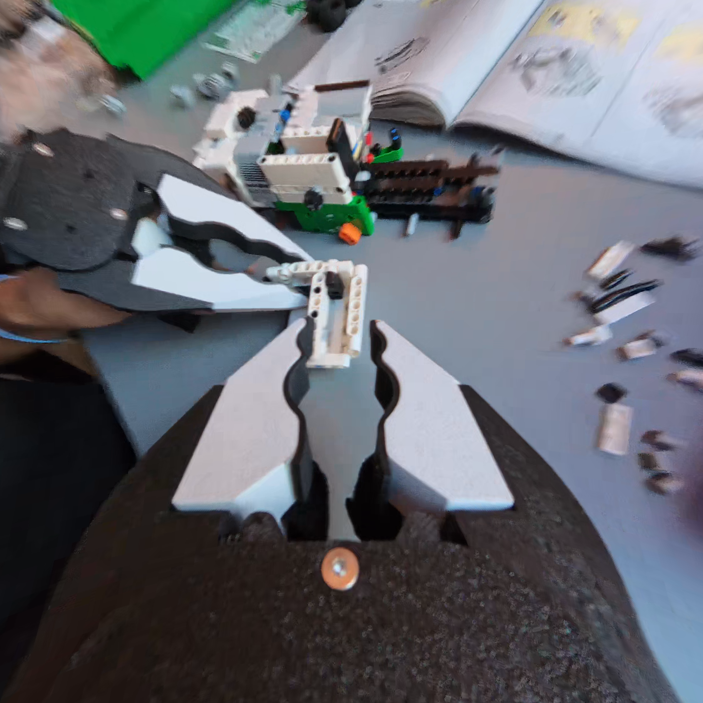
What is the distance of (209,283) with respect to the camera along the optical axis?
0.579 feet

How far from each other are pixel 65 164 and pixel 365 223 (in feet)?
0.551

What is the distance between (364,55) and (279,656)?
0.423 m

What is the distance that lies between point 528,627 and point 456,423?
0.043 m

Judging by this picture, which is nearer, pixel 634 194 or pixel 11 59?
pixel 634 194

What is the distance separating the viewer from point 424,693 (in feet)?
0.124

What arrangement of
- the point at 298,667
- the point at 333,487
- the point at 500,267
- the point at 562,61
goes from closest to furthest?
the point at 298,667
the point at 333,487
the point at 500,267
the point at 562,61

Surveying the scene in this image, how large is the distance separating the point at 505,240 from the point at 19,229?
0.266 metres

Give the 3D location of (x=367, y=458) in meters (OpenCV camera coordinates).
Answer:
(0.009, 0.062, 0.179)

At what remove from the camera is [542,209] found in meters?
0.206

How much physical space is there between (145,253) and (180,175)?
4.9 cm

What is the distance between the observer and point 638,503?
0.464 feet

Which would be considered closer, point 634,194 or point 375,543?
point 375,543

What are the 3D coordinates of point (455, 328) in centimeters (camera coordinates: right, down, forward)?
(6.4, -1.4, 19.3)

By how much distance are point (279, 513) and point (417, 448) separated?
0.036 m

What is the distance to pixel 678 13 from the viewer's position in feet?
0.735

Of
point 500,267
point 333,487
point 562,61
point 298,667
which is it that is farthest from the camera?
point 562,61

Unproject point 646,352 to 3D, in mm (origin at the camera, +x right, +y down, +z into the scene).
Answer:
(148, 0, 158)

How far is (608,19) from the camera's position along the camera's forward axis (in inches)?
9.09

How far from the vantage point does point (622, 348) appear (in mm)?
166

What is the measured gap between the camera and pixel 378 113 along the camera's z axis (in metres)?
0.271

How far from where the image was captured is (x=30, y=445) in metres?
0.231

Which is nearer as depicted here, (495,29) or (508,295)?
(508,295)
